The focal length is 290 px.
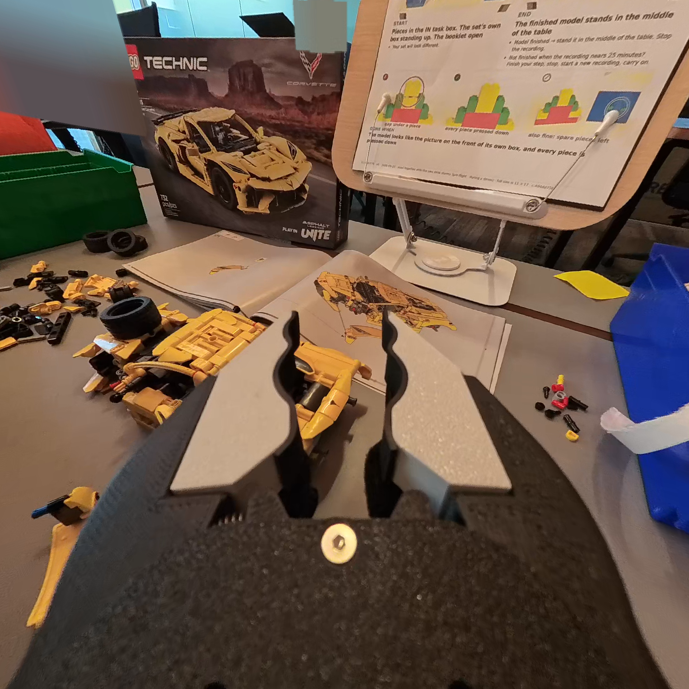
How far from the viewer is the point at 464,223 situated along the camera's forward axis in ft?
8.619

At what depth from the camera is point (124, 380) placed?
22.5 cm

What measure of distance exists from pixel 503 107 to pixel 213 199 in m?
0.473

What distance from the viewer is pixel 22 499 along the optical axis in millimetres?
199

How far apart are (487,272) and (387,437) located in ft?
1.549

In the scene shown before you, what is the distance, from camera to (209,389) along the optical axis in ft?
0.288

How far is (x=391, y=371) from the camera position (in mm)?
105

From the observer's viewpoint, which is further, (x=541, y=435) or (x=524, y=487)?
(x=541, y=435)

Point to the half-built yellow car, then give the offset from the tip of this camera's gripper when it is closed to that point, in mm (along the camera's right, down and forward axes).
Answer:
(193, 350), offset (-113, 20, 65)

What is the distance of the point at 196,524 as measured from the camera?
0.183 feet

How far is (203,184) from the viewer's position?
525 mm

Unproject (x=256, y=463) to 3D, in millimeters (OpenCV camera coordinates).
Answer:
(-20, 28, 67)

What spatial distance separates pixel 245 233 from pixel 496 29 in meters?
0.449

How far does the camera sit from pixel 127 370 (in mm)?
232

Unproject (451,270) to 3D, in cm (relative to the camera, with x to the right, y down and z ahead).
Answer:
(17.0, -11.8, 45.9)

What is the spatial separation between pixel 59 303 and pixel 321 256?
13.51 inches

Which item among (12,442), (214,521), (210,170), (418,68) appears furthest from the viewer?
(210,170)

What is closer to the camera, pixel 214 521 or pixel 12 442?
pixel 214 521
